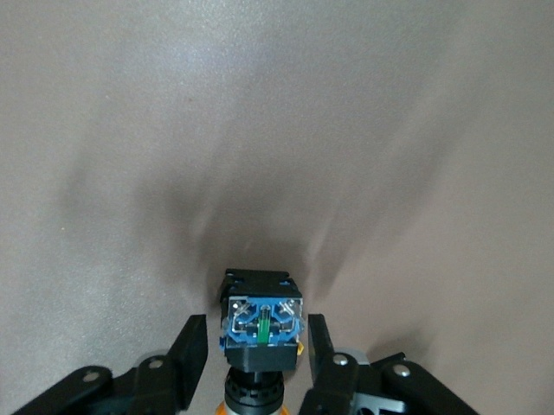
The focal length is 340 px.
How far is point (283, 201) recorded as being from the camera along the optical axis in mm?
165

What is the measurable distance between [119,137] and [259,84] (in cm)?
6.6

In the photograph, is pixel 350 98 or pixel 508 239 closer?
pixel 350 98

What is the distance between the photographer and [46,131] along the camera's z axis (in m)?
0.14

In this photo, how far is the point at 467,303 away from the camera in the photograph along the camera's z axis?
7.96 inches

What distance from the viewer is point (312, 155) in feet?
0.53

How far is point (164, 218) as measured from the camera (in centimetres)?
15.7

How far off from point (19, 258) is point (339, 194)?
0.498ft

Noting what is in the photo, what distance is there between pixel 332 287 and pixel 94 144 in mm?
135

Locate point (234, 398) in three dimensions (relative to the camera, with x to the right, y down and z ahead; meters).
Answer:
(-0.021, 0.090, 0.157)

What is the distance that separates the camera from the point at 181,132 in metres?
0.15

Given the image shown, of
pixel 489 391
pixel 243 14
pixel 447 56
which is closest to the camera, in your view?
pixel 243 14

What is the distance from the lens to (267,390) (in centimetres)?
15.7

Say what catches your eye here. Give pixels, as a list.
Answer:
- yellow-orange cap (222, 410)

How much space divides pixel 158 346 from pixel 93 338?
3.1cm

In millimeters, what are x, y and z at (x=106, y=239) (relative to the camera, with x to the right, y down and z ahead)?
(-80, 14, 154)

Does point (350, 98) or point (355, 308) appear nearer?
point (350, 98)

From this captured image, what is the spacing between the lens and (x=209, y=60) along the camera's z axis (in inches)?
5.68
